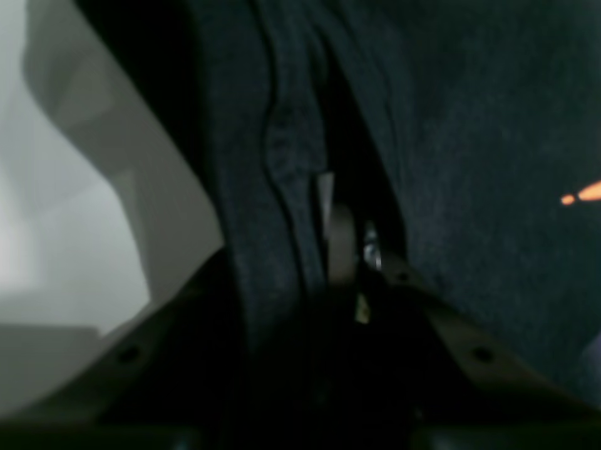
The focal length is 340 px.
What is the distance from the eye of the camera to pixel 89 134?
110 mm

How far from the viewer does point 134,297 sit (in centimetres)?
11.8

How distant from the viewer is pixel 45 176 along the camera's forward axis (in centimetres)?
10.6

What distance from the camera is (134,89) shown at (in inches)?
4.35

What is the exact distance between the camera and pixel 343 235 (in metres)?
0.094

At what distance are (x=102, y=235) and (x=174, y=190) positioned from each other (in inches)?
1.07

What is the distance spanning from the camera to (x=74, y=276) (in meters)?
0.111

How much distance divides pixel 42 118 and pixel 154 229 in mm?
46

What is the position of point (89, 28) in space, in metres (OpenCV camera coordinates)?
(-0.066, -0.061, 0.107)

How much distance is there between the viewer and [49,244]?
0.352 feet

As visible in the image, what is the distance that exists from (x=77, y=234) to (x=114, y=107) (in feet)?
0.140

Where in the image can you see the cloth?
(465, 155)

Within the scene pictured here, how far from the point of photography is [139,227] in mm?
117

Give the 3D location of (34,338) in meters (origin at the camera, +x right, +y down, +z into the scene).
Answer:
(-0.083, 0.036, 0.107)

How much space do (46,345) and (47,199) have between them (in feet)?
0.152
